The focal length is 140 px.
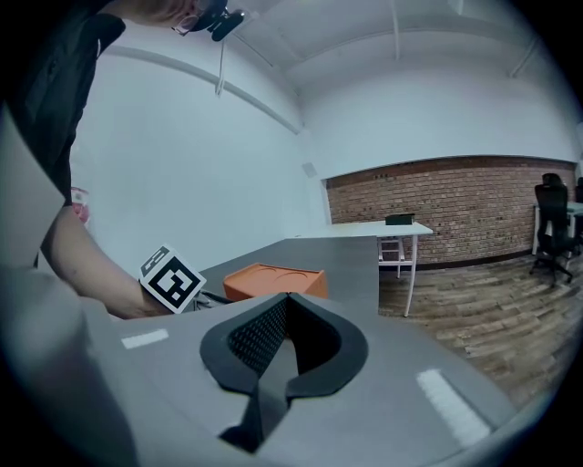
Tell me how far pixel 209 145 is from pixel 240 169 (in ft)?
0.89

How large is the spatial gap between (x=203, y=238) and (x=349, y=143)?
6.117ft

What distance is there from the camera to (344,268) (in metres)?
0.48

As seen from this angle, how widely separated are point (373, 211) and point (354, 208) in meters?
0.26

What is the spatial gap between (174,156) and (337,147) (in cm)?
175.2

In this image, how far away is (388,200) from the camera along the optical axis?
1.51m

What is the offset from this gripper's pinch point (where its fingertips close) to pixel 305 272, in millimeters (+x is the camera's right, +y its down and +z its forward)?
(44, 58, 242)

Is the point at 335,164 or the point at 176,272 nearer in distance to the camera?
the point at 176,272

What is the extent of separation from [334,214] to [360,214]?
1.172 ft

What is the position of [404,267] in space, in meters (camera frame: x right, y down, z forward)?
(1.511, 0.506, 1.495)

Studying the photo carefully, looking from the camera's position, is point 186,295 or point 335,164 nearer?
point 186,295

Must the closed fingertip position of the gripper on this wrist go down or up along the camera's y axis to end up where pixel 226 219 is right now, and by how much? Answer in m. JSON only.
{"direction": "up", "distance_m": 0.117}

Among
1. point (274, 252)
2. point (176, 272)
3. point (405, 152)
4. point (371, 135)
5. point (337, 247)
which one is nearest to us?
point (176, 272)

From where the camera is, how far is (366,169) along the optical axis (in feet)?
4.90

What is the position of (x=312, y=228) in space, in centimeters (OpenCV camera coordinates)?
(27.3, -1.6, 173.7)

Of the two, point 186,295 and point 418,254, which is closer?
point 186,295

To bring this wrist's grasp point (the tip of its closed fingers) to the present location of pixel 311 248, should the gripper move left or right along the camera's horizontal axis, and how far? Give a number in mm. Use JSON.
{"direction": "right", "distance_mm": 132}

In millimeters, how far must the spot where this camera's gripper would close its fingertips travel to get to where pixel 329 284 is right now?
337

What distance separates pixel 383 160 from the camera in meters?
1.35

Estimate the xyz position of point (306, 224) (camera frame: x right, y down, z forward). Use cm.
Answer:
(18.3, -5.9, 165.8)

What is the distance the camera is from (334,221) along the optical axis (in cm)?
193.9

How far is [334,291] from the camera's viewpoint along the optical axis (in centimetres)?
35.4

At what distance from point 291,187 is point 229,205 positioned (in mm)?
795

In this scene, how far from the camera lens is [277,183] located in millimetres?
1256

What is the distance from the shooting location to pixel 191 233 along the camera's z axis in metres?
0.62

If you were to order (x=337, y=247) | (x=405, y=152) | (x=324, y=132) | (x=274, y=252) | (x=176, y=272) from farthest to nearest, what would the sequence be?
(x=324, y=132) → (x=405, y=152) → (x=274, y=252) → (x=337, y=247) → (x=176, y=272)

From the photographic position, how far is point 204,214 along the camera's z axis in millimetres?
689
